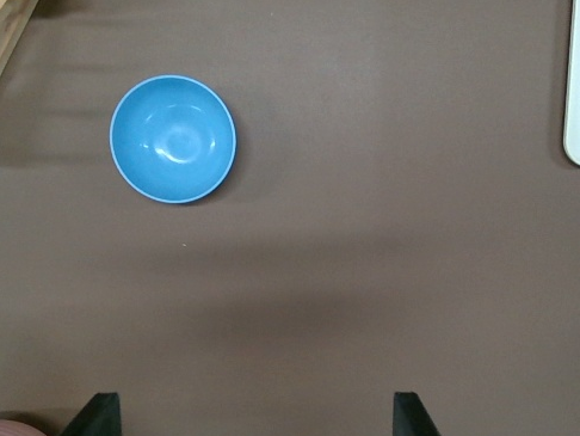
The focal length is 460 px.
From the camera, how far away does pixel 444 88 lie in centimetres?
54.3

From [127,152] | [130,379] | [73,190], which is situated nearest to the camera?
[127,152]

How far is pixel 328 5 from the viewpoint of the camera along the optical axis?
528 mm

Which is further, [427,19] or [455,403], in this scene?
[455,403]

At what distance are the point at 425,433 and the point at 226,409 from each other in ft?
1.739

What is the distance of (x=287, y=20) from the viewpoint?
0.530 m

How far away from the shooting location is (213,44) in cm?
53.2

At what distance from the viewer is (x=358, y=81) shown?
1.774 ft

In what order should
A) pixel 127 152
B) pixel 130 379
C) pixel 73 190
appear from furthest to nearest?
pixel 130 379, pixel 73 190, pixel 127 152

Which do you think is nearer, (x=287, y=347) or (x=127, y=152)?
(x=127, y=152)

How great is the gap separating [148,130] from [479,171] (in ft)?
1.289

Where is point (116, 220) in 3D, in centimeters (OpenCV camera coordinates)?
(-21.1, 0.3, 56.0)

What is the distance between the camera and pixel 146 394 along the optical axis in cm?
59.5

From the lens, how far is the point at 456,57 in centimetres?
53.9

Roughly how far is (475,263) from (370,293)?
136 mm

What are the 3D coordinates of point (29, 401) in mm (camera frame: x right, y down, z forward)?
(-342, 241, 594)

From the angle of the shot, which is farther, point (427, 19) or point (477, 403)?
point (477, 403)

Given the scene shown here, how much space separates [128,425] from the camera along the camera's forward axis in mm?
601

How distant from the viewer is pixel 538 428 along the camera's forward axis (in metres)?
0.609

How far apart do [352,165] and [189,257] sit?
0.749 feet

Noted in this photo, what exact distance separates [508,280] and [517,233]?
60 millimetres

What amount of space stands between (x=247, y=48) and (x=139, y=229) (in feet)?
0.823

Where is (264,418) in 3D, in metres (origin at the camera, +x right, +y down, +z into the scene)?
(-0.034, 0.264, 0.601)
